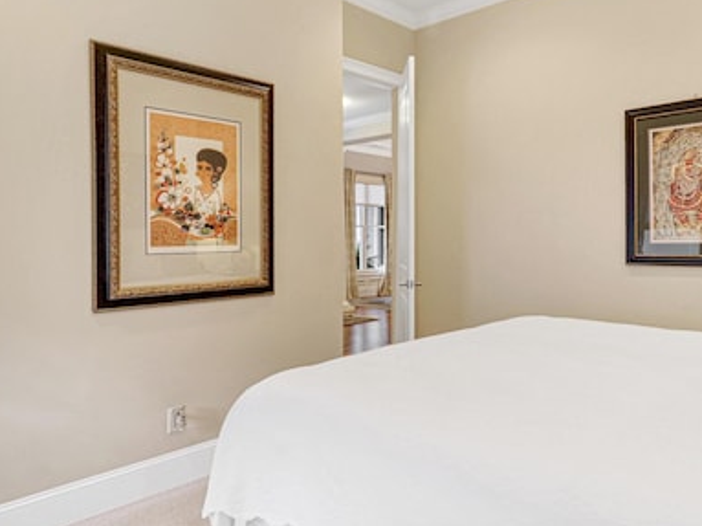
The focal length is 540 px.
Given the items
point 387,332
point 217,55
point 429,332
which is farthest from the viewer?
point 387,332

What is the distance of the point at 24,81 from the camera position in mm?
2170

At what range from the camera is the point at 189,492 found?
2602 mm

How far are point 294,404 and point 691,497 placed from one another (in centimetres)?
91

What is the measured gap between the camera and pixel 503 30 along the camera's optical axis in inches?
141

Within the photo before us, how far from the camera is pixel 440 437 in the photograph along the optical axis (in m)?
1.14

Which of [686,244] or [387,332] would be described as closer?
[686,244]

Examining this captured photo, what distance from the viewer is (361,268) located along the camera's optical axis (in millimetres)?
9893

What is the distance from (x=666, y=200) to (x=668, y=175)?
14cm

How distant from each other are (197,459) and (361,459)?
1.77 m

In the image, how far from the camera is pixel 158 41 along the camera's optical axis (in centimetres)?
252

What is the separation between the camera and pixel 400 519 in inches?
43.3

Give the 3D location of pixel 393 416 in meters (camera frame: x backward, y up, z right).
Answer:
(-1.27, -0.36, 0.10)

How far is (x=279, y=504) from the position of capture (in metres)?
1.37

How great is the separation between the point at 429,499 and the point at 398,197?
2731 mm

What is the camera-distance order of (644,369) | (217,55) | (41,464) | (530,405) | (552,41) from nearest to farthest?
(530,405) → (644,369) → (41,464) → (217,55) → (552,41)

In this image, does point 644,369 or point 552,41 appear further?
point 552,41

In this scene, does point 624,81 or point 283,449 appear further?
point 624,81

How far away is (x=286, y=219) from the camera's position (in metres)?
3.06

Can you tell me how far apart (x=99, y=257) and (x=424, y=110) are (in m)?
2.66

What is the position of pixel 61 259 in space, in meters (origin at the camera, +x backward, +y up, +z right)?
(-2.29, 0.02, -1.15)

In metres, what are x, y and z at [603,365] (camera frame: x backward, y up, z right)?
(-1.70, -0.33, 0.82)

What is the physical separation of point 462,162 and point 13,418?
300cm
